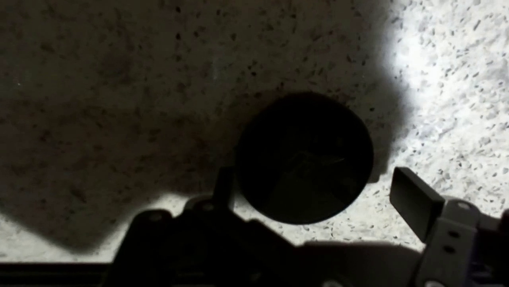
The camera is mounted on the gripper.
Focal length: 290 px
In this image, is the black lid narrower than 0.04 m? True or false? false
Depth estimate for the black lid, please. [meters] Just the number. 0.157
